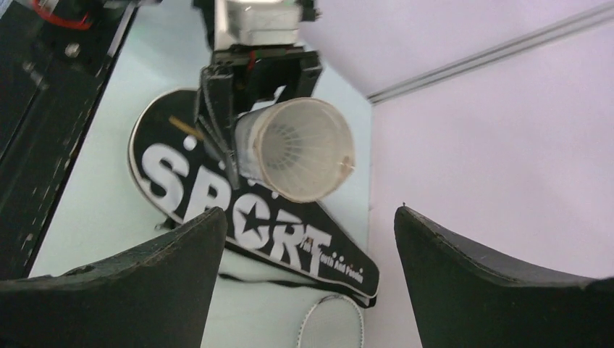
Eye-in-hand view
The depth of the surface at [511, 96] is 774 millimetres.
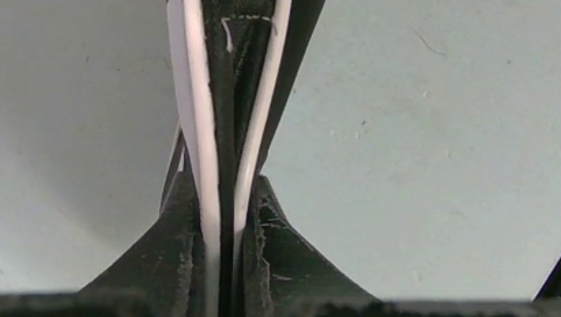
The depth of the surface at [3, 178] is 377 millimetres.
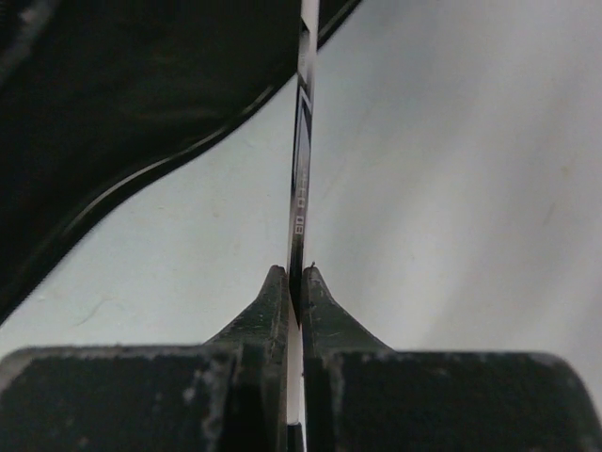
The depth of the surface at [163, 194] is 247 millimetres.
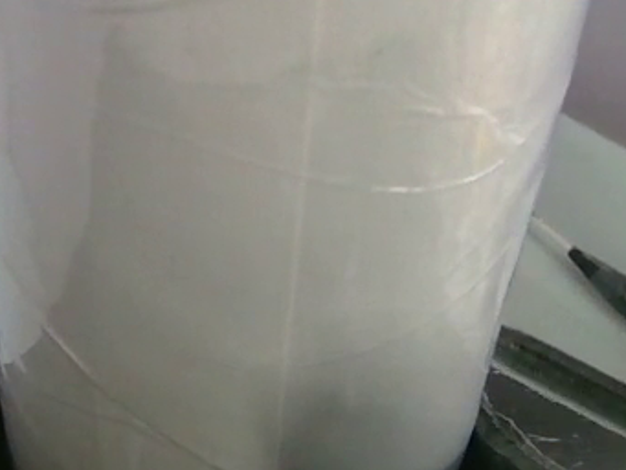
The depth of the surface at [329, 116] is 61 millimetres.
